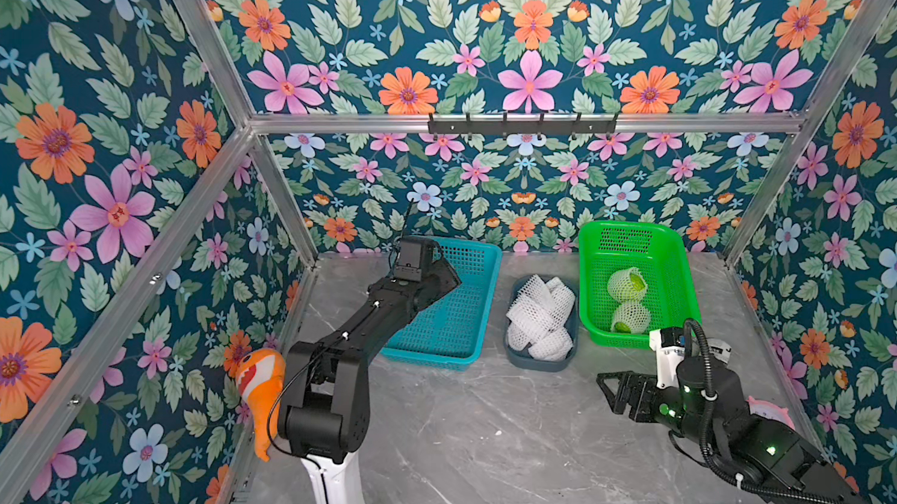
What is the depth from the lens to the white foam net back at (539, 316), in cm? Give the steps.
Real size ≈ 19.9 cm
Edge pixels: (538, 356), (540, 275)
Apparent size = sqrt((540 - 538)^2 + (356 - 275)^2) = 81 px
Focal length ≈ 440 px
Depth = focal length * real size / apparent size = 440 * 19.9 / 81 = 108.1 cm
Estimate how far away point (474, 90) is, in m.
0.91
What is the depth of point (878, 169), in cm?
79.0
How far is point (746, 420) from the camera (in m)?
0.55
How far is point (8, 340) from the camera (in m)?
0.51
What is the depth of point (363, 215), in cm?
115.1
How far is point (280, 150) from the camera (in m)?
1.02
